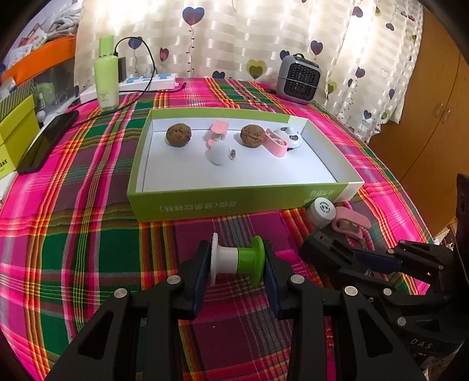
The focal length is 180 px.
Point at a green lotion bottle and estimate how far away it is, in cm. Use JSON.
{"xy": [106, 72], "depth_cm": 19.7}
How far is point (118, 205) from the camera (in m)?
0.140
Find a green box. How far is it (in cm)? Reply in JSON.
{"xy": [253, 178], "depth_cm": 19.2}
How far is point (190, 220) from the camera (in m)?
0.146
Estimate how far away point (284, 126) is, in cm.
26.1
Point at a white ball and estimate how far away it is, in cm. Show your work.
Pixel: (219, 152)
Edges: (207, 153), (229, 152)
Size in the image = √((229 − 207)² + (153 − 152)²) = 22 px
Actual size ≈ 2.3 cm
Depth = focal length × actual size ÷ size in the image = 180 × 2.3 ÷ 22 = 18.8 cm
